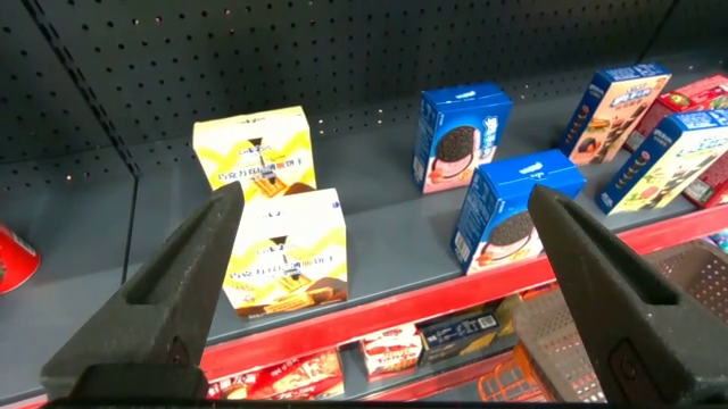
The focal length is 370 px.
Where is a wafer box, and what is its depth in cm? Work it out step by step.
Pixel: (496, 240)
Endpoints: (468, 272), (547, 151)
Size in the image = √((547 − 468)² + (272 − 151)²) = 145 px
Actual size ≈ 16.5 cm
Depth = focal length × actual size / size in the image = 370 × 16.5 / 145 = 42.1 cm
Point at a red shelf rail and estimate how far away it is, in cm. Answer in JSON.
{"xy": [266, 348], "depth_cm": 40.7}
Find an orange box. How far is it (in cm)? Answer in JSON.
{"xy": [626, 86], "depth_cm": 48.8}
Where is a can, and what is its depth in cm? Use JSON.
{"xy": [18, 256], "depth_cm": 43.6}
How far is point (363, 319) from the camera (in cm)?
43.4
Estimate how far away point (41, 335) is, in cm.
40.0
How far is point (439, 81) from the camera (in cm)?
64.3
